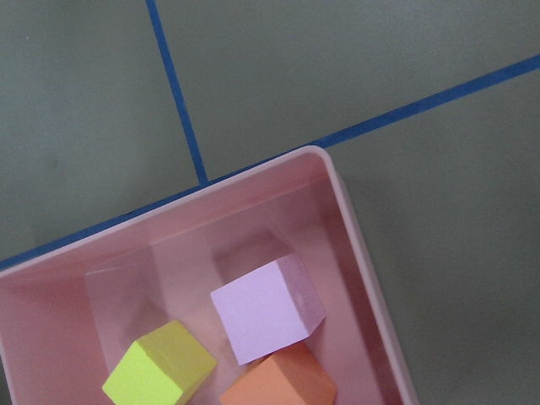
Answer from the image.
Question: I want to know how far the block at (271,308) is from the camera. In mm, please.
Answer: 295

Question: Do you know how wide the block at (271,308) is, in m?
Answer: 0.083

